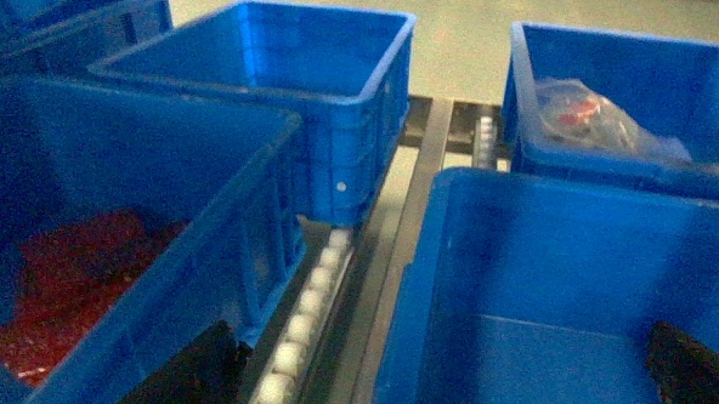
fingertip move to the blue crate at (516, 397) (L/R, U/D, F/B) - right by 86 mm, down by 250 mm and forward by 201 mm
